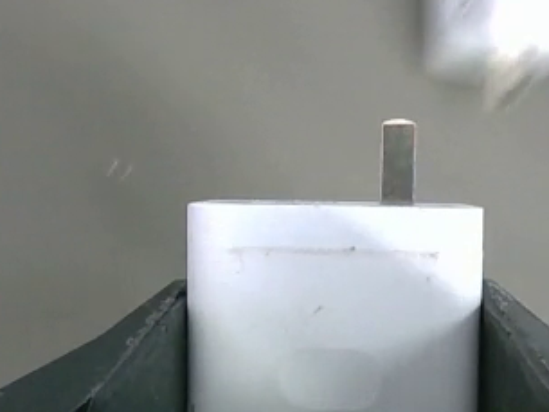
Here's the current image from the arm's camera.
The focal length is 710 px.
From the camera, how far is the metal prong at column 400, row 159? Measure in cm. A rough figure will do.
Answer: 14 centimeters.
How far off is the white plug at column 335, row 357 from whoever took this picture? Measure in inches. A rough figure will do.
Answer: 5 inches.
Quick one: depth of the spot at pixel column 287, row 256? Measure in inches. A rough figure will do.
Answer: 5 inches.
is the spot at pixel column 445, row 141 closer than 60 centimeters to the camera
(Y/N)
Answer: Y.
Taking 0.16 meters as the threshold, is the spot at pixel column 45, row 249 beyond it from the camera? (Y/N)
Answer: Y.
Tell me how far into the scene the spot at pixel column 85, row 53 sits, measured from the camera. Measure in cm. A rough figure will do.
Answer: 26 centimeters.
